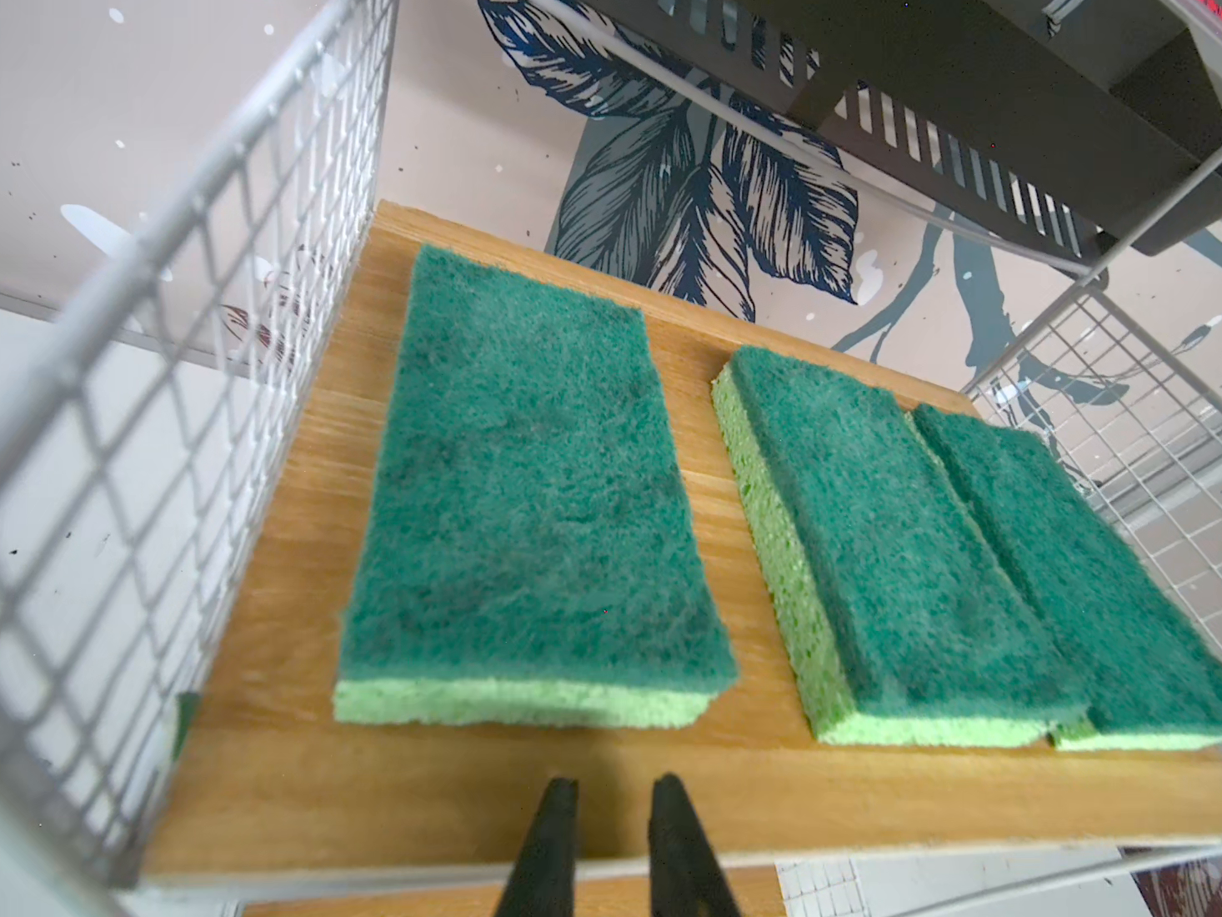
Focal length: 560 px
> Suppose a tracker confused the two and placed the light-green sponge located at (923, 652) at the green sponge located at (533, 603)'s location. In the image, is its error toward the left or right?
left
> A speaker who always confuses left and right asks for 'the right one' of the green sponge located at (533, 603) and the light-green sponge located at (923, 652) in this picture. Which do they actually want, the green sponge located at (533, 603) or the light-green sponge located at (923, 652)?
the green sponge
